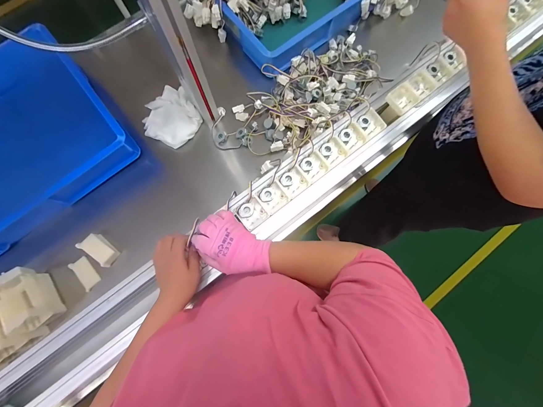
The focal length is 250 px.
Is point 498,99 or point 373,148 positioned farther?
point 373,148

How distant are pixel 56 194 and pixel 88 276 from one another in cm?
20.7

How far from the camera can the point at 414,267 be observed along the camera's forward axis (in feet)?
5.02

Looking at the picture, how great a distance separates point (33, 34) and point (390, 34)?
97.7cm

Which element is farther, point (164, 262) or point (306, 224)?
point (306, 224)

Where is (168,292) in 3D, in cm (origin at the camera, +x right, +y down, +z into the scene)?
(-16.7, 14.4, 39.8)

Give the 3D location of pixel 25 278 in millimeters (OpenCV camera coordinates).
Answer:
(-524, 159, 523)

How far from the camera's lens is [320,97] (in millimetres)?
658

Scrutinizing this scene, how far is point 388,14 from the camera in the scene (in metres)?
0.72

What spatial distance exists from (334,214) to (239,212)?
1005 millimetres

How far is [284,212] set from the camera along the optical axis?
609mm

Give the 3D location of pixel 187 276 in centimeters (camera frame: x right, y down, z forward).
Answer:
(-13.7, 12.0, 40.4)

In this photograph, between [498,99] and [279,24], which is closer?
[498,99]

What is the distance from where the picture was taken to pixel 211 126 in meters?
0.66

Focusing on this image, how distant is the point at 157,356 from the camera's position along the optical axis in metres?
0.29

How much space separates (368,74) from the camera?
65.8 cm

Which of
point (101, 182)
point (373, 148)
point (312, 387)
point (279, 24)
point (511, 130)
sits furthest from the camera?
point (279, 24)

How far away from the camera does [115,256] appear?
575 millimetres

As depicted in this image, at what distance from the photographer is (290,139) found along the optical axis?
24.78 inches

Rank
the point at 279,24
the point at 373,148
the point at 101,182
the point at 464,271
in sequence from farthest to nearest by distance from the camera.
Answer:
the point at 464,271 → the point at 279,24 → the point at 101,182 → the point at 373,148

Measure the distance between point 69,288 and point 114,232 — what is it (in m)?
0.15

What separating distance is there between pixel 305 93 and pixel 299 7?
27.3 cm

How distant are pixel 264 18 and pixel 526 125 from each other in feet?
2.19
